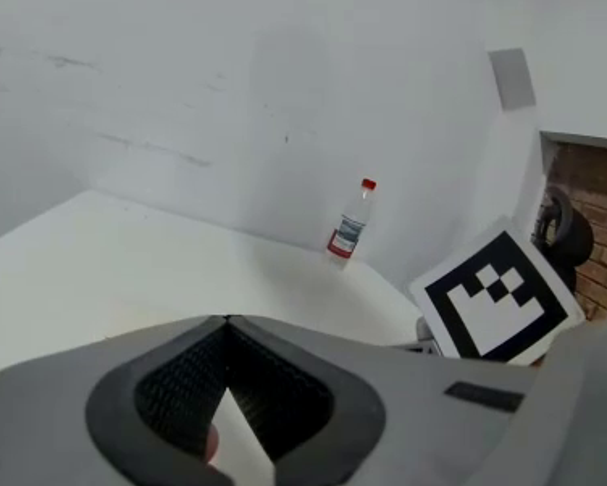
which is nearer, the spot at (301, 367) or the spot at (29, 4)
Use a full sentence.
Between the spot at (301, 367) and the spot at (29, 4), the one more in the foreground is the spot at (301, 367).
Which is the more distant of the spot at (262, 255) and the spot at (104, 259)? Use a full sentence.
Between the spot at (262, 255) and the spot at (104, 259), the object deeper in the scene is the spot at (262, 255).
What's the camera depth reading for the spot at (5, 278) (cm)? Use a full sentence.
From the viewpoint of this photo, the spot at (5, 278) is 14.3 centimetres away.
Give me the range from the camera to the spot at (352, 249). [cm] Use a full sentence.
By my estimate, the spot at (352, 249) is 63.7 centimetres from the camera.
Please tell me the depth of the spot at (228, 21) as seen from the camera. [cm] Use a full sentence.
The camera is separated from the spot at (228, 21) by 40.6 centimetres.
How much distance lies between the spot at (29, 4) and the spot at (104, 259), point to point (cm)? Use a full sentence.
The vector from the spot at (29, 4) to the spot at (104, 259) has a length of 73.2 centimetres.
